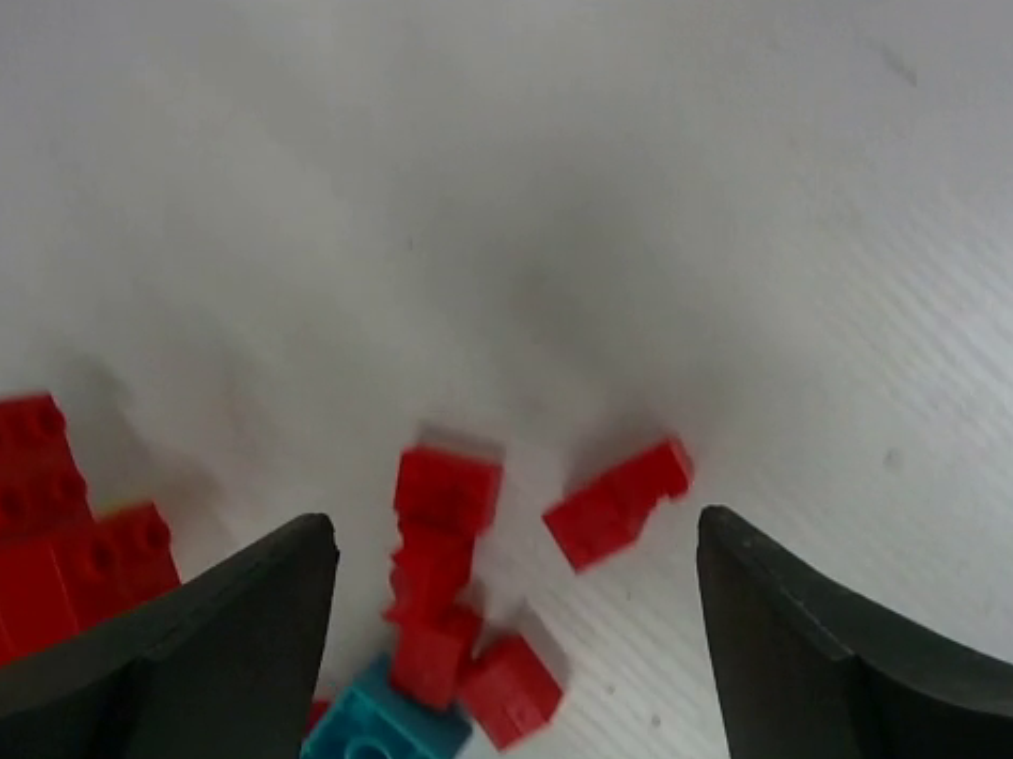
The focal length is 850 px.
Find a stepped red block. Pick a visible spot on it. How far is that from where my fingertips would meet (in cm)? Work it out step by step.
Where the fingertips would meet: at (515, 528), depth ≈ 14.9 cm
Stepped red block: at (509, 691), depth ≈ 20.0 cm
Forward = object depth − fingertip depth = 20.0 − 14.9 = 5.1 cm
Right of the fingertips ≈ -0.3 cm
Down from the fingertips ≈ 4.5 cm
Total distance = √(forward² + right² + down²) = √(5.1² + (-0.3)² + 4.5²) = 6.8 cm
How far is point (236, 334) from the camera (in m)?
0.22
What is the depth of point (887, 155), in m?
0.17
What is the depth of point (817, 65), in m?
0.17
